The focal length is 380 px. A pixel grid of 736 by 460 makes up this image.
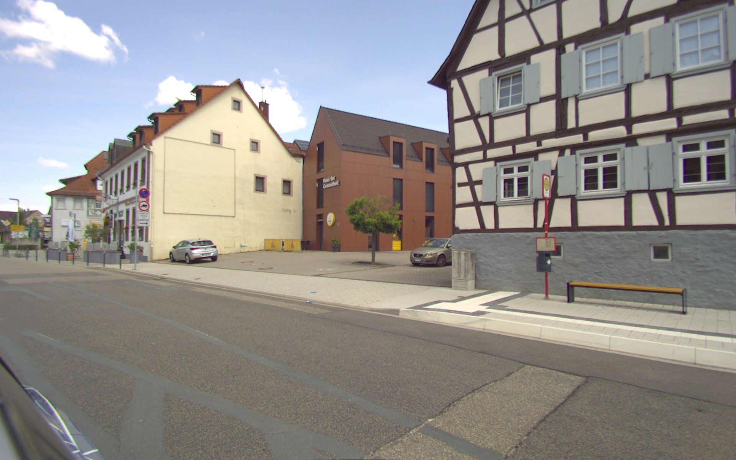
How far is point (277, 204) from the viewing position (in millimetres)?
32756

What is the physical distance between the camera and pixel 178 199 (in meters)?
27.1

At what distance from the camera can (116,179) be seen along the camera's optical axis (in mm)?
33803

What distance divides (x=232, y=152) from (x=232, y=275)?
14.3 m

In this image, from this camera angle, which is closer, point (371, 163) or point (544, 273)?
point (544, 273)

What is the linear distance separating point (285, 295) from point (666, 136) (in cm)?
1065

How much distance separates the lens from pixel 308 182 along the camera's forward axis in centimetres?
3367

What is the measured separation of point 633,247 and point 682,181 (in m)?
1.66

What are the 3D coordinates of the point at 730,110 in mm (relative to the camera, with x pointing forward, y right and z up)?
(7759, 7467, 2338)

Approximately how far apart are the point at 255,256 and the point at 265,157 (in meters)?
8.16

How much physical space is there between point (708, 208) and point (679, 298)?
6.35 feet

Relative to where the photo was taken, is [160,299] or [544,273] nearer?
[544,273]

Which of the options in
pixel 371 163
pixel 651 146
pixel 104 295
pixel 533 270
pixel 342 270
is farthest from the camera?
pixel 371 163

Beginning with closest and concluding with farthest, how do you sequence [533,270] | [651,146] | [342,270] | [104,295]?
[651,146], [533,270], [104,295], [342,270]

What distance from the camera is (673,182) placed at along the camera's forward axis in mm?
8312

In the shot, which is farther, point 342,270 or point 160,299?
point 342,270

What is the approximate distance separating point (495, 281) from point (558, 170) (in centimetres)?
340

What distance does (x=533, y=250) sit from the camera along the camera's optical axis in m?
10.3

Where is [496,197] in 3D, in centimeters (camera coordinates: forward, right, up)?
(1095, 385, 86)

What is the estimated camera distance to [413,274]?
57.9ft

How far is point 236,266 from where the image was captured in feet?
75.6

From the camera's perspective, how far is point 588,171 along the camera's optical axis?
951 cm

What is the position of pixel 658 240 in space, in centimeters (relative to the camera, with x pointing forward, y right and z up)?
(848, 657, -26)
